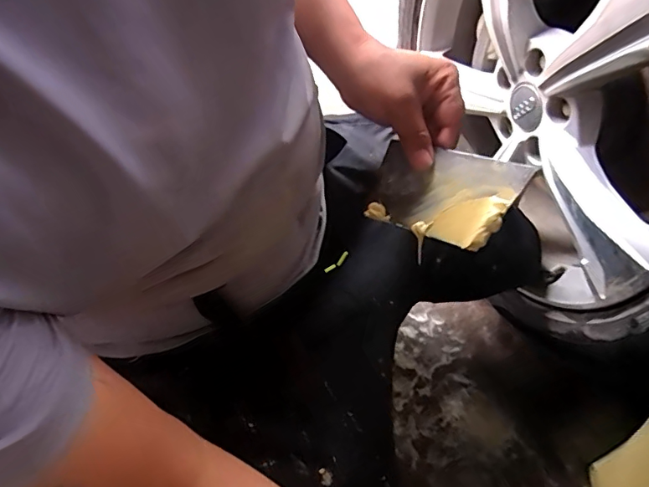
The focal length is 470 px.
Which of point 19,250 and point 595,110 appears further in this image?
point 595,110

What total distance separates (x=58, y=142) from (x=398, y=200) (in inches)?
11.35

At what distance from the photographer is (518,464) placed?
2.308ft

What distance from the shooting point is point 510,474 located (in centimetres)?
69.8

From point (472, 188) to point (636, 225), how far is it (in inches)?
8.89

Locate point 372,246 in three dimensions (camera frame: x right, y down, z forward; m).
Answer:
(0.056, 0.003, 0.561)

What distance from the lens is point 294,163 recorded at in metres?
0.371

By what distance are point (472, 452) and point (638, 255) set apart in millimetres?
387

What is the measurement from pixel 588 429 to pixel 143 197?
2.346 ft

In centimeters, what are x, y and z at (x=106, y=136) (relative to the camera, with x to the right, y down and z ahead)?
(-10.1, -5.0, 21.1)

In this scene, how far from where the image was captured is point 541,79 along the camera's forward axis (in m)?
0.557

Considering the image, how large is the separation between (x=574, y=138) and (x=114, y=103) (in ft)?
1.658

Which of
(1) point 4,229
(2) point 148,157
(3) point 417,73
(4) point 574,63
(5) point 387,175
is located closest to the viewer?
(1) point 4,229

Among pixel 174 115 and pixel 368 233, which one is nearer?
pixel 174 115

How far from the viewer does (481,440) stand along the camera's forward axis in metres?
0.719

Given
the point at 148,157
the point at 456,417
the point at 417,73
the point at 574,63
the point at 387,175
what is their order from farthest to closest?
1. the point at 456,417
2. the point at 574,63
3. the point at 387,175
4. the point at 417,73
5. the point at 148,157

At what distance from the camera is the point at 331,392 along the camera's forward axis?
0.494 m

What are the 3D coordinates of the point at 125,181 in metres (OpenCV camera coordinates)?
(-0.098, -0.031, 0.224)

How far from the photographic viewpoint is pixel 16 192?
0.592ft

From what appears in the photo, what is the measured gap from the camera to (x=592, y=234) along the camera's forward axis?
1.709ft

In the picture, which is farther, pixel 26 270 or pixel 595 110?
pixel 595 110

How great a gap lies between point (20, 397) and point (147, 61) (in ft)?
0.548

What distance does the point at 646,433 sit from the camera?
33.0 cm
